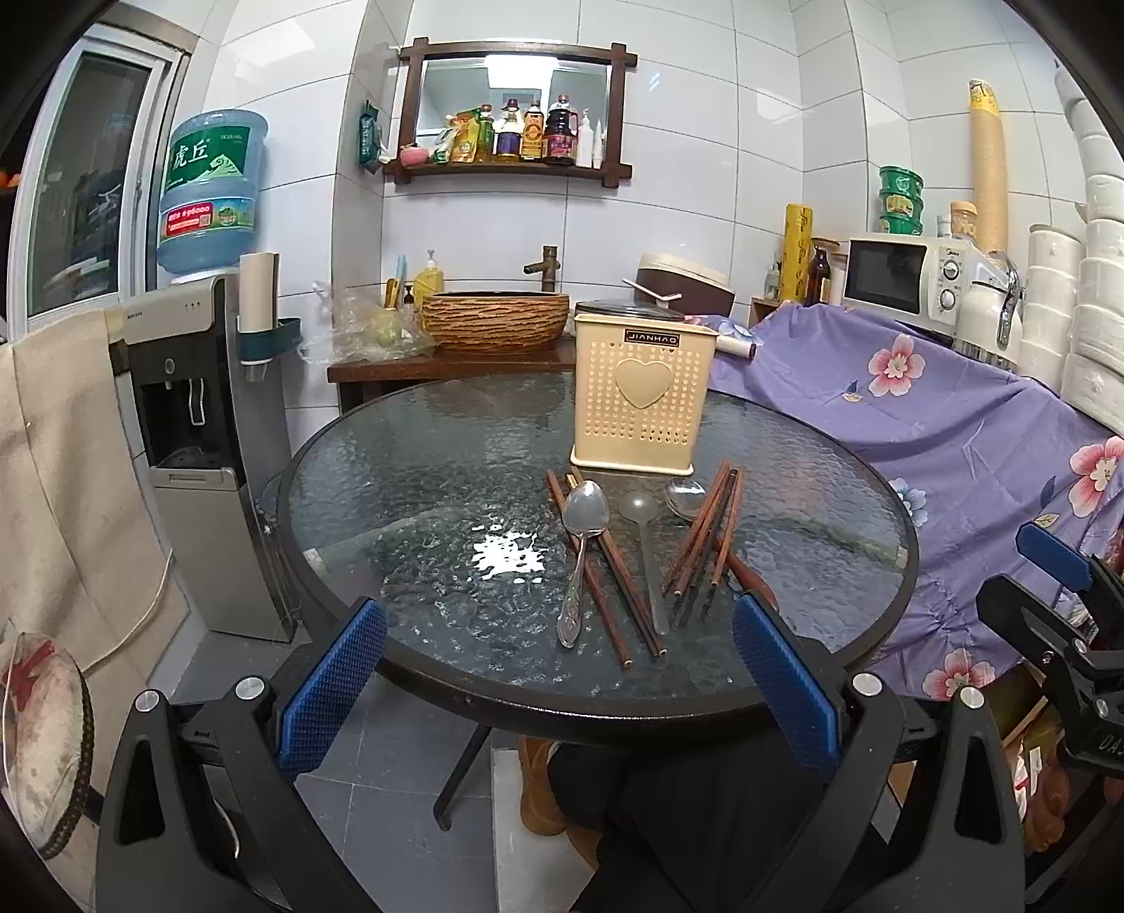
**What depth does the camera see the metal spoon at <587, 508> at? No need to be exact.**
34 cm

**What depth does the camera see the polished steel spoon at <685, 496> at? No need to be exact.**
37 cm

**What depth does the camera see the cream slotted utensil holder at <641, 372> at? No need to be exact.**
41 cm

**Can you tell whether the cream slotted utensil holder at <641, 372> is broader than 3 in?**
Yes

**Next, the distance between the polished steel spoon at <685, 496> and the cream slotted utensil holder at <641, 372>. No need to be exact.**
13 cm

